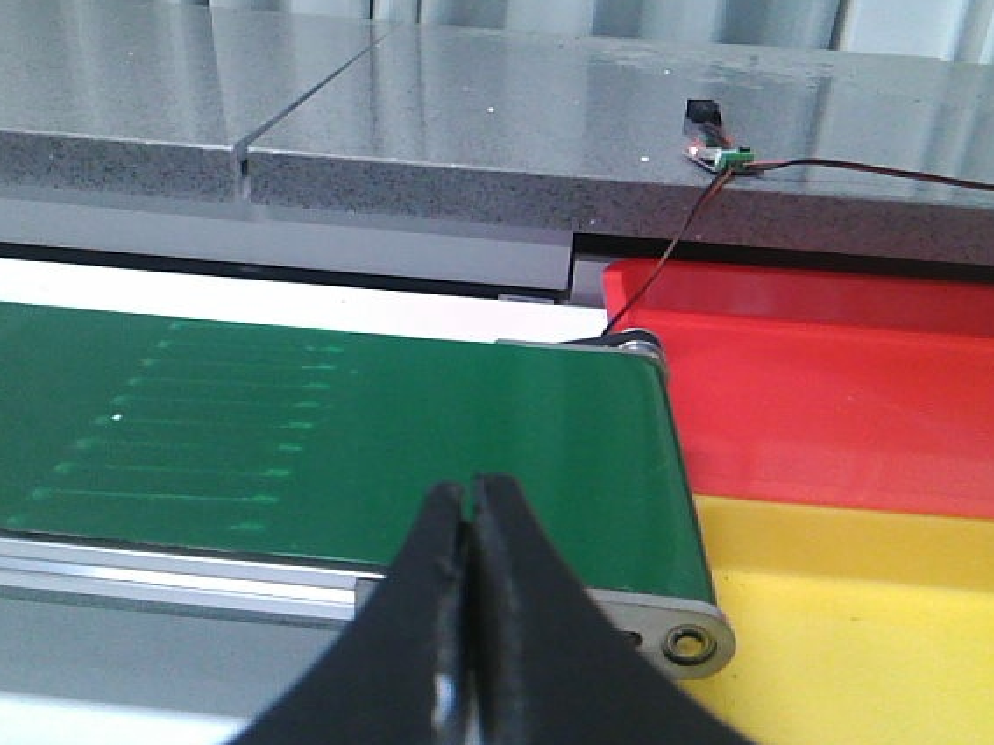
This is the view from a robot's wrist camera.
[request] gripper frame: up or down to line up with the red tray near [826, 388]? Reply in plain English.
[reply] In gripper coordinates, the vertical direction toward the red tray near [826, 388] is down.
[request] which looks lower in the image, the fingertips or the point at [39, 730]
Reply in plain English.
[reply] The point at [39, 730] is lower in the image.
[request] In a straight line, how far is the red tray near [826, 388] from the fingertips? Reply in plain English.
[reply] The Euclidean distance from the gripper fingertips to the red tray near [826, 388] is 449 millimeters.
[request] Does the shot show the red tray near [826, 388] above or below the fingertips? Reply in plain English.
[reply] The red tray near [826, 388] appears above the fingertips in the shot.
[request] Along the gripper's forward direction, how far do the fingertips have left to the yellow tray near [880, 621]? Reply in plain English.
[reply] In the gripper's forward direction, the gap from the tips to the yellow tray near [880, 621] measures 185 millimeters.
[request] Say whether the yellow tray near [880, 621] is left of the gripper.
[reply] no
